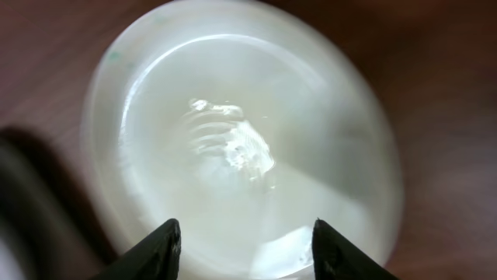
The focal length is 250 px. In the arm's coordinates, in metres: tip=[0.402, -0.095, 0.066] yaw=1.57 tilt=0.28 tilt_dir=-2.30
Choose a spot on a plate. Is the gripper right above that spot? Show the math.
Plate: at (241, 140)
Spot straight below the gripper: (269, 170)
Error right in the picture ≈ -0.018 m
Error up in the picture ≈ 0.018 m
Picture right, in the arm's axes = (cos(yaw), sin(yaw)) = (cos(1.57), sin(1.57)) = (0.001, 1.000)
Picture up, in the arm's axes = (-sin(yaw), cos(yaw)) = (-1.000, 0.001)
Move = error right × picture right + error up × picture up = -0.018 × (0.001, 1.000) + 0.018 × (-1.000, 0.001) = (-0.018, -0.018) m
Target = tip + move = (0.402, -0.095) + (-0.018, -0.018) = (0.384, -0.113) m
Distance to move = √((-0.018)² + (-0.018)²) = 0.025 m
Lined up (within 0.02 m)? 0.025 ≥ 0.02, so no
